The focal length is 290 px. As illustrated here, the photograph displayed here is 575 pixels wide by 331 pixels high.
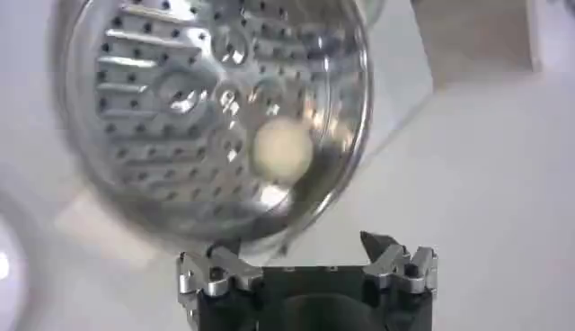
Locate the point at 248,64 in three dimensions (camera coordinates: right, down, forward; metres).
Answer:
(-0.046, -0.117, 0.325)

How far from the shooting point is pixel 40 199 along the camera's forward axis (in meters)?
0.363

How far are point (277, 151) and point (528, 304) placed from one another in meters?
0.326

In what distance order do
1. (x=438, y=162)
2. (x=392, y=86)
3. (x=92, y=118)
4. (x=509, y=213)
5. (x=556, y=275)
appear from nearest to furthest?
(x=92, y=118)
(x=556, y=275)
(x=509, y=213)
(x=438, y=162)
(x=392, y=86)

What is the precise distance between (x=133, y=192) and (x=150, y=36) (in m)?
0.150

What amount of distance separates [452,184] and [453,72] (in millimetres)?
421

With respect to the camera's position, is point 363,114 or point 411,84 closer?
point 363,114

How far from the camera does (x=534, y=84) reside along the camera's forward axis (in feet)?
1.939

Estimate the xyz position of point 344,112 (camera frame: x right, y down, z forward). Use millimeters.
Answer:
(66, -68, 353)

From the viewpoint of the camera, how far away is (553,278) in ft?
1.075

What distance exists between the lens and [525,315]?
1.037ft

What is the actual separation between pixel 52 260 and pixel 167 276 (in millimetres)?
153

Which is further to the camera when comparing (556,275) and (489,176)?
(489,176)

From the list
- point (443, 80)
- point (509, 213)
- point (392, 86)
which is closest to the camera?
point (509, 213)

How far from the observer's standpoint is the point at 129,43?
0.267m

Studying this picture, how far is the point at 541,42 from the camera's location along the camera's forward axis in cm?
57.7

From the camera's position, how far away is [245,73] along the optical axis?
0.325m

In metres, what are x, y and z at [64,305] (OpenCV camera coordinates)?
(-0.307, 0.184, 0.394)

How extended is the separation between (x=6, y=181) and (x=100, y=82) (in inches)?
8.14

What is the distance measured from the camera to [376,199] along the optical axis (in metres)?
0.565

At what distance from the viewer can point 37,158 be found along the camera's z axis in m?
0.356

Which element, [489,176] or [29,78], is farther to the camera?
[489,176]

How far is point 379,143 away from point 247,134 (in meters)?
0.427
